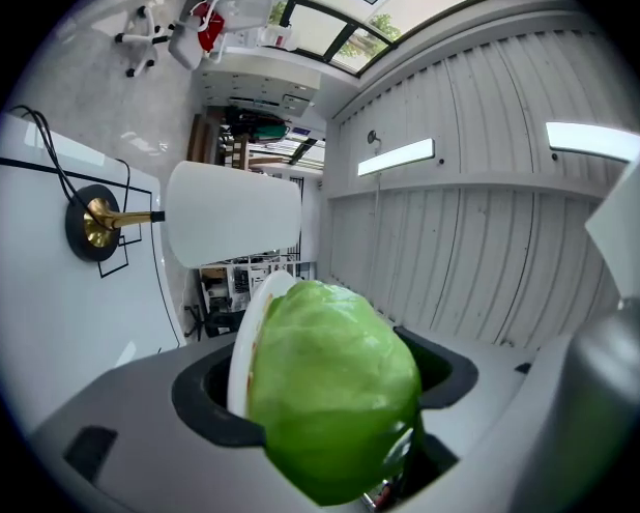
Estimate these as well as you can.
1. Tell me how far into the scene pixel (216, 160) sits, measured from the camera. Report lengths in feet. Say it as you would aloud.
nine feet
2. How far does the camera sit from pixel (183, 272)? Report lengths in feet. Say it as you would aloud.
six feet
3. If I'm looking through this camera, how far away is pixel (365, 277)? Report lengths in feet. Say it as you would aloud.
nine feet
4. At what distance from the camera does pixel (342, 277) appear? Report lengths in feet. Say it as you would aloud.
eleven feet
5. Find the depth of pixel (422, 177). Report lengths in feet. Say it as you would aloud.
five feet
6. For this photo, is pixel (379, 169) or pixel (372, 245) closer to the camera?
pixel (379, 169)
